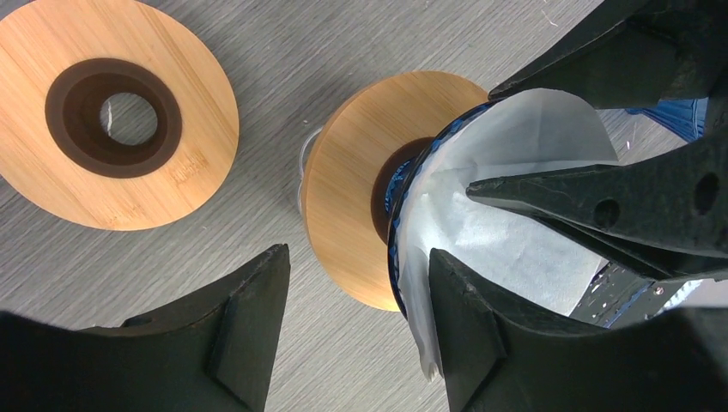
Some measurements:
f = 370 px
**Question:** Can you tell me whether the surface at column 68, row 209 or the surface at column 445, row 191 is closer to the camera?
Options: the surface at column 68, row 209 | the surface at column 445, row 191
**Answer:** the surface at column 445, row 191

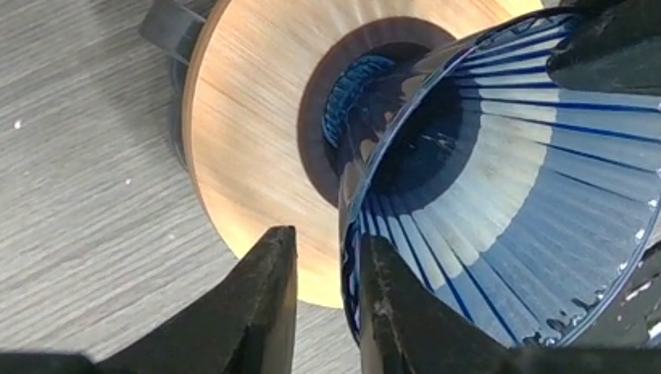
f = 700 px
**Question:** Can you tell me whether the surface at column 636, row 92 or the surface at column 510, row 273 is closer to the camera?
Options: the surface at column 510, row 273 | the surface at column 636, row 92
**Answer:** the surface at column 636, row 92

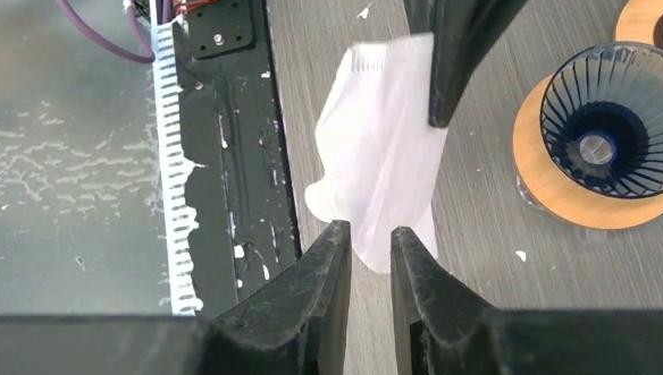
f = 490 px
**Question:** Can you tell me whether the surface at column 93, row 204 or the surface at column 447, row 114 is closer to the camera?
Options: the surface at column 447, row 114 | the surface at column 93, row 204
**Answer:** the surface at column 447, row 114

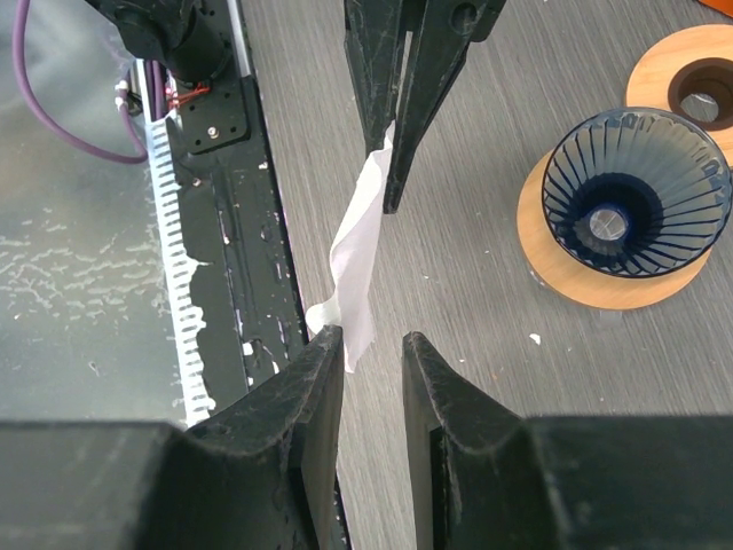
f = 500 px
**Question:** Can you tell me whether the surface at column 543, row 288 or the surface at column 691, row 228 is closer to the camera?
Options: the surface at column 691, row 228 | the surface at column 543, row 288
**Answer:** the surface at column 691, row 228

